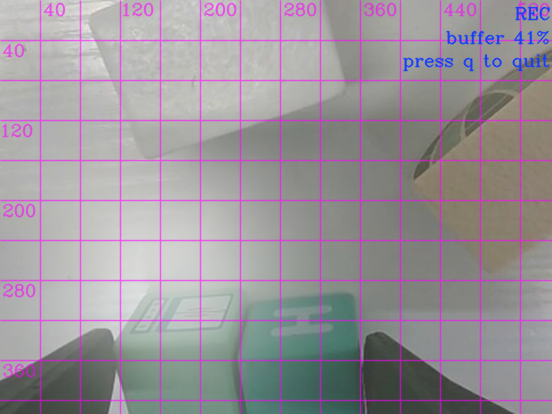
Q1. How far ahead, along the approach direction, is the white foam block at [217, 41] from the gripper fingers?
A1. 0.9 in

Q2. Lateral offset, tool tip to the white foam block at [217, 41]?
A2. left: 0.1 in

